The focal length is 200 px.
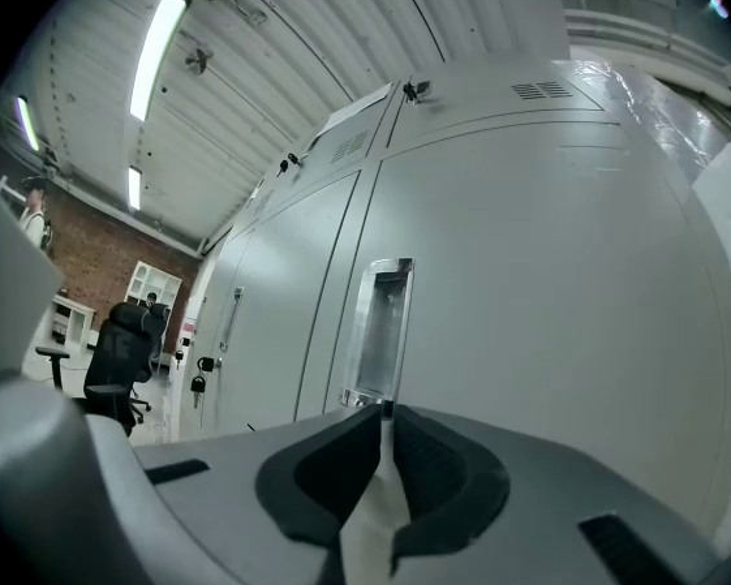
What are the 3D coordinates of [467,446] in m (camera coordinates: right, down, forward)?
(0.036, 0.056, 0.054)

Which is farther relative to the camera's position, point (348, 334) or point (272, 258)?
point (272, 258)

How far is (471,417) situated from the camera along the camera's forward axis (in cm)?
7.7

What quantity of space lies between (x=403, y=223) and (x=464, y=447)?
5.87 inches

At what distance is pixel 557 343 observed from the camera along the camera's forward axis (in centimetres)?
6.6

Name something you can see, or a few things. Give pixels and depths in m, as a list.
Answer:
- recessed handle [381,328]: 0.127 m

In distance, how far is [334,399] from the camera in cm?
12.8

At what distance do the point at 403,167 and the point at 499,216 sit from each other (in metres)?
0.121

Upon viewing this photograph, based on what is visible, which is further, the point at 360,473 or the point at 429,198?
the point at 429,198

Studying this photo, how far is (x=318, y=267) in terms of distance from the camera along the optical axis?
0.194 m

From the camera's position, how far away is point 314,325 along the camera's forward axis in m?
0.166

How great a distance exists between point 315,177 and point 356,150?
83 millimetres

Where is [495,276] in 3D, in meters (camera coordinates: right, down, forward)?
(0.072, -0.010, 0.096)

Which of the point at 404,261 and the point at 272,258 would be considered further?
the point at 272,258

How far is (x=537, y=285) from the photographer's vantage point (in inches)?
3.20

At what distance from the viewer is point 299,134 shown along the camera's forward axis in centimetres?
161.0

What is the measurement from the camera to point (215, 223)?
3217mm

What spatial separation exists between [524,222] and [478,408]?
111 millimetres
